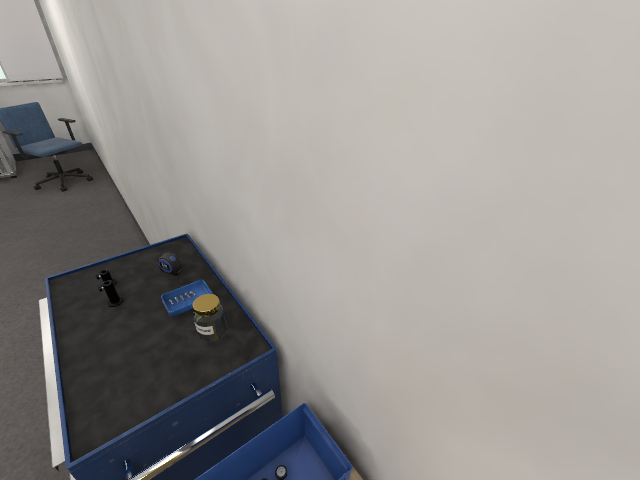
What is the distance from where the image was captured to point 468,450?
400mm

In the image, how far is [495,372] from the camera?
32.9 centimetres

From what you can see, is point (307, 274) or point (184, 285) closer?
point (307, 274)

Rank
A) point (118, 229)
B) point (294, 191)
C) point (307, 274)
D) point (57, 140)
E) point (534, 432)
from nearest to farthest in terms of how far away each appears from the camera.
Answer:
point (534, 432) < point (294, 191) < point (307, 274) < point (118, 229) < point (57, 140)

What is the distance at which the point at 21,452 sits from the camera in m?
1.511

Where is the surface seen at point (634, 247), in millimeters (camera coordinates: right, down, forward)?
(200, 5, 210)

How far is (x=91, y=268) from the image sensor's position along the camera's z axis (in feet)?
3.673

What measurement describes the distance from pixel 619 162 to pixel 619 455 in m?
0.230

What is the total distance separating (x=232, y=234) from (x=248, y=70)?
1.456 ft

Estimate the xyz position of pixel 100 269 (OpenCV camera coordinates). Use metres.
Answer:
(-0.744, 0.100, 1.116)

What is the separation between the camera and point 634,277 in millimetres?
215

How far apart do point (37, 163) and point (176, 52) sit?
5.047 metres

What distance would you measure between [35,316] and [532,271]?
2861mm

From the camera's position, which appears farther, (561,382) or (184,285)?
(184,285)

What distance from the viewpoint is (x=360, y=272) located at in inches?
18.07

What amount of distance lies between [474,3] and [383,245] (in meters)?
0.244

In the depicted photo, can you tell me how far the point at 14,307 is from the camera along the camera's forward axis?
2251mm

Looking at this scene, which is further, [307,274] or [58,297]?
[58,297]

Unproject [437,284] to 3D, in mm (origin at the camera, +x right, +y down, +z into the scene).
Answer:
(126, 48, 353)

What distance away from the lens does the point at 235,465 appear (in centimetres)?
61.6

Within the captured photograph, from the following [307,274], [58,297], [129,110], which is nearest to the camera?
[307,274]

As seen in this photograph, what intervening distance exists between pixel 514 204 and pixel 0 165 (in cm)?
538.4

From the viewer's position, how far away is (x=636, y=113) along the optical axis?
0.189m
